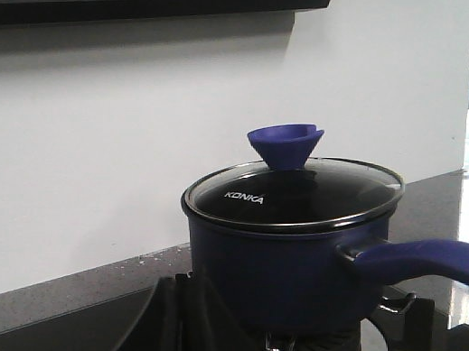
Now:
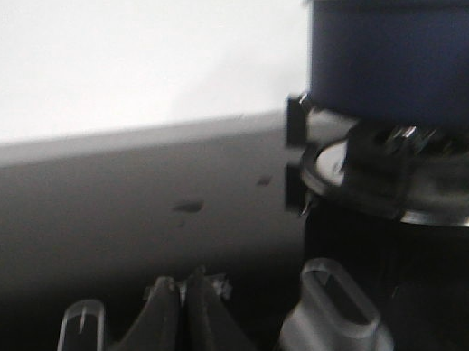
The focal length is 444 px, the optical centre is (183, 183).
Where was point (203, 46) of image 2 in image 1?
[101, 203]
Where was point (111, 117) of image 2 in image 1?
[10, 282]
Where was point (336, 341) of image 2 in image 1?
out of view
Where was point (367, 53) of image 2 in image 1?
[240, 278]
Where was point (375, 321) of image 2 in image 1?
out of view
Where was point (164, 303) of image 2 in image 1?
on the gripper
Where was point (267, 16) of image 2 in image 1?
[158, 171]
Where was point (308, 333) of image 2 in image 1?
out of view
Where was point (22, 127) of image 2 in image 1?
out of view
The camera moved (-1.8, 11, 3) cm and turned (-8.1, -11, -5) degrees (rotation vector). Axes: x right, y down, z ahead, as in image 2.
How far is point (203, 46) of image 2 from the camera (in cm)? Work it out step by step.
Match in image 1: (101, 203)
Lens distortion: small
Corrected for the turn = (101, 203) rotated by (8.1, 11, 5) degrees = (188, 137)
Shift in y = 137 − 46 = 91 px
Pixels from centre = 137 − 183 = -46 px
Depth = (focal length × move down − pixels from centre × move ahead) / shift = (444 × 11 − (-46) × 3) / 91 = (4884 − (-138)) / 91 = 5022 / 91 = 55.2 cm
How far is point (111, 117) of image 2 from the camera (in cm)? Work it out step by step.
Match in image 1: (10, 282)
Lens distortion: small
Corrected for the turn = (10, 282) rotated by (8.1, 11, 5) degrees = (100, 203)
Shift in y = 203 − 117 = 86 px
Pixels from centre = 203 − 183 = 20 px
Depth = (focal length × move down − pixels from centre × move ahead) / shift = (444 × 11 − 20 × 3) / 86 = (4884 − 60) / 86 = 4824 / 86 = 56.1 cm
